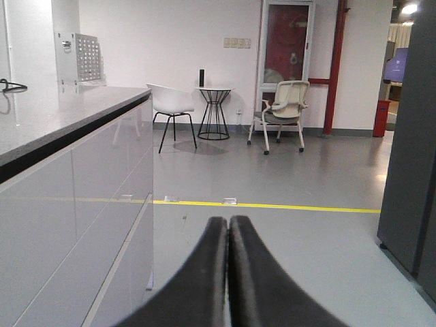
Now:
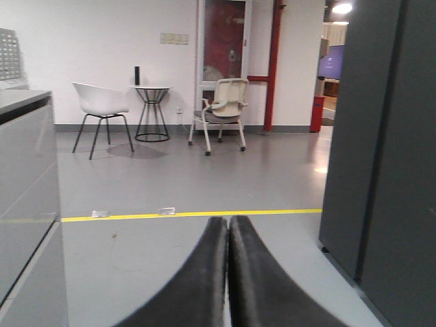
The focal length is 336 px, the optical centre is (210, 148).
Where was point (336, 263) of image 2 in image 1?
[394, 259]
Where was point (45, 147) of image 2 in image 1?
[148, 133]
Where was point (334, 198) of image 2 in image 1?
[394, 196]
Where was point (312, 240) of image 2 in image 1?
[370, 237]
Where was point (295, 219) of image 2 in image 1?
[353, 217]
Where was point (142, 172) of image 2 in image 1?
[205, 167]
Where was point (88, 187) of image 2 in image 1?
[159, 177]
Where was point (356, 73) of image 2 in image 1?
[421, 75]
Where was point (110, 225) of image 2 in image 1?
[180, 209]
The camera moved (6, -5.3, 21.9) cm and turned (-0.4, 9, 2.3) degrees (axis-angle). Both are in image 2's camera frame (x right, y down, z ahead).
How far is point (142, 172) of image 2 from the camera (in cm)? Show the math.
In image 1: (205, 167)
Lens distortion: small
Without the rotation = (205, 167) rotated by (0.4, -9, -2.3) degrees = (152, 166)
Disparity in x = 152 - 142 = 10 px
Pixels from centre = 152 - 210 = -58 px
Depth = (focal length * move right - pixels from centre * move ahead) / disparity = (336 * 6 - (-58) * 21.9) / 10 = (2016 - (-1270.2)) / 10 = 3286.2 / 10 = 328.6 cm
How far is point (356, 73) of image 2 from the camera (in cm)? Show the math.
In image 1: (421, 75)
Lens distortion: small
Without the rotation = (421, 75) rotated by (0.4, -9, -2.3) degrees = (351, 72)
Disparity in x = 351 - 356 = -5 px, too small to triangulate
Depth ~ 162.1 cm
